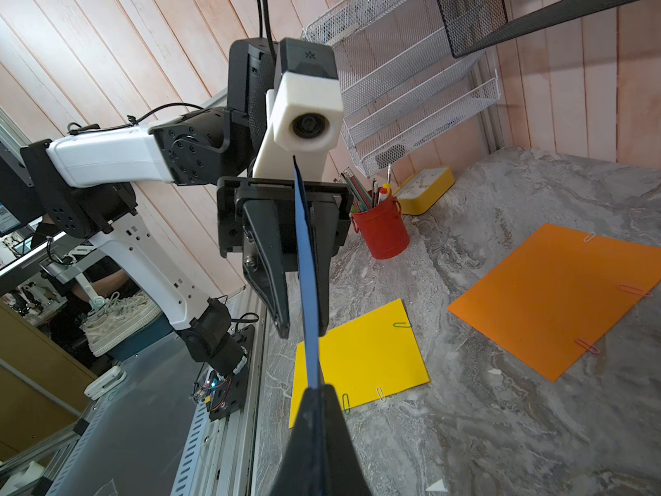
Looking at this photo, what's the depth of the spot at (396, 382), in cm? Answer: 38.0 cm.
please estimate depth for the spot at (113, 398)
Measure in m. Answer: 0.733 m.
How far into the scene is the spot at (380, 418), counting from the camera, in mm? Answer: 355 mm.
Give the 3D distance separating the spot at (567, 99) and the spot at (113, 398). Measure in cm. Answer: 122.9 cm.
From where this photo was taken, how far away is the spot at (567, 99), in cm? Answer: 53.2 cm.
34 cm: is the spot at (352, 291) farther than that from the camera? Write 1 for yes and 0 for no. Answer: 1
